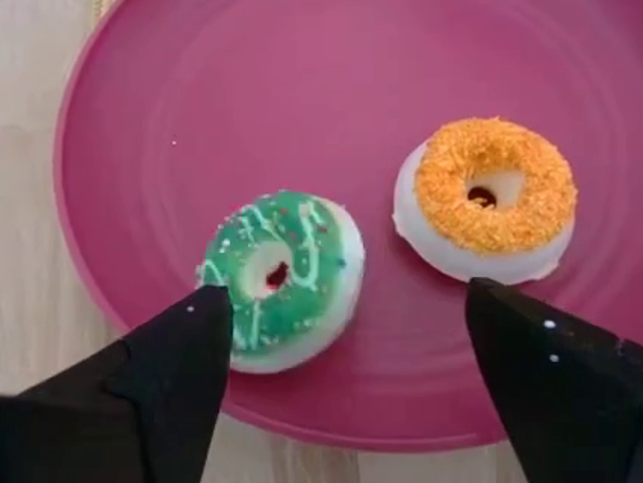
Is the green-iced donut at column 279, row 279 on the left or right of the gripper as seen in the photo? left
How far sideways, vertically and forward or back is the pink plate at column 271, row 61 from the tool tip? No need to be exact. left: 0.02 metres, then up: 0.04 metres, then forward: 0.10 metres
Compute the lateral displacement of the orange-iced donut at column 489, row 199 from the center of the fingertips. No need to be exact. right: 0.04 metres
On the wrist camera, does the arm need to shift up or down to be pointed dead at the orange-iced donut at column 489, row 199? up
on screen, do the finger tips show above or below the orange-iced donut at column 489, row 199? below
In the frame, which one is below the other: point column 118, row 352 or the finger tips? point column 118, row 352
